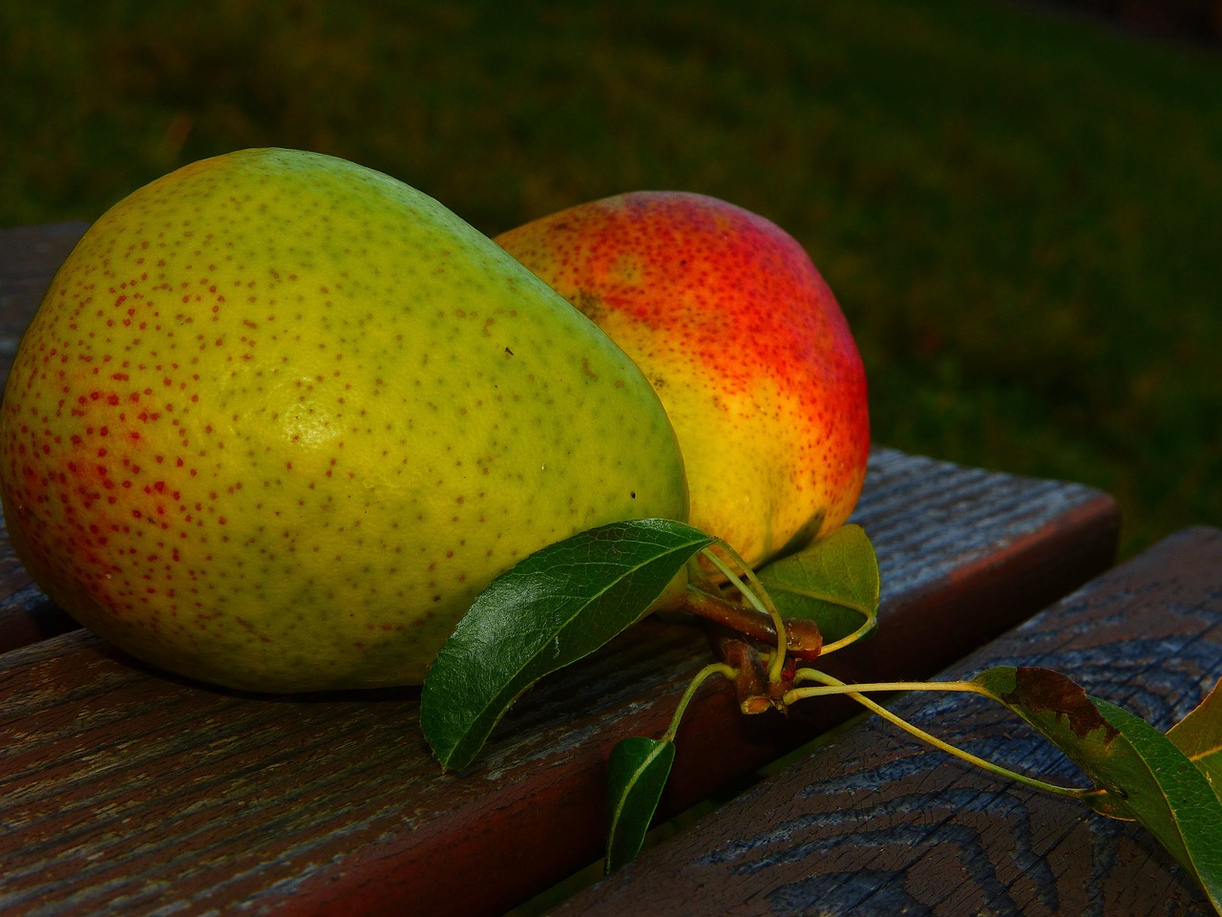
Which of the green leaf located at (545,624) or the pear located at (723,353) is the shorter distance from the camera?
green leaf

